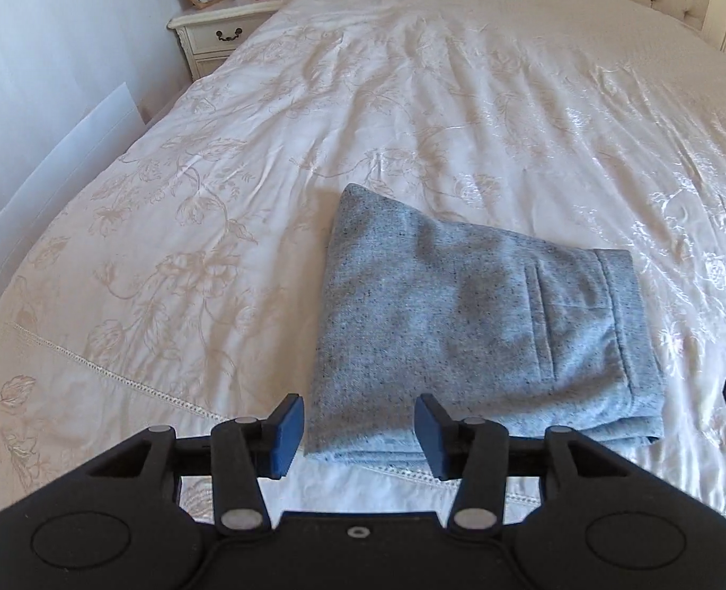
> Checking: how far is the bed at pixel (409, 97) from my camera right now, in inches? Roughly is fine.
22 in
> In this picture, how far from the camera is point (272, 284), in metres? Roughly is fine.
0.37 m
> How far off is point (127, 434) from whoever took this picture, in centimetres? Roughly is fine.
30 cm
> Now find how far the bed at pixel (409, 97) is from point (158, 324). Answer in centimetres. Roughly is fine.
48 cm
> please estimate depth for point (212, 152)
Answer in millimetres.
496 mm
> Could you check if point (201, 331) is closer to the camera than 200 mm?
no
